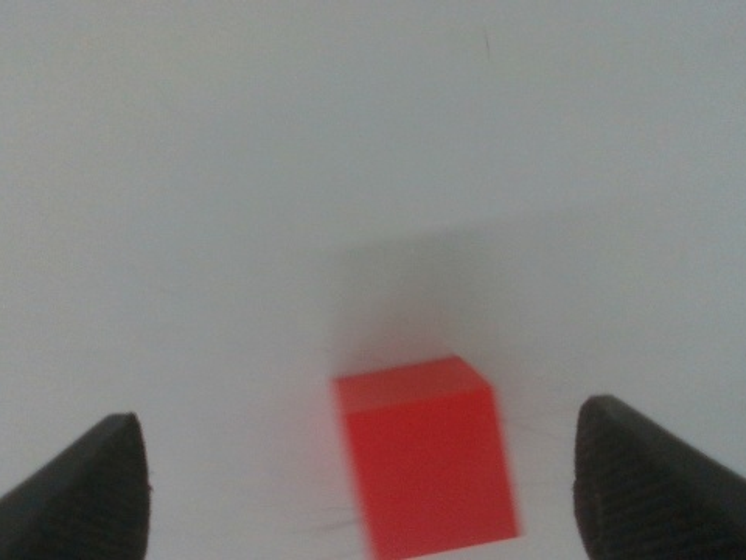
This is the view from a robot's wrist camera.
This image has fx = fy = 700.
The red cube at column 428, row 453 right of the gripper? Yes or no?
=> yes
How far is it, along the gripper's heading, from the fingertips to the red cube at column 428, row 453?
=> about 6.9 centimeters
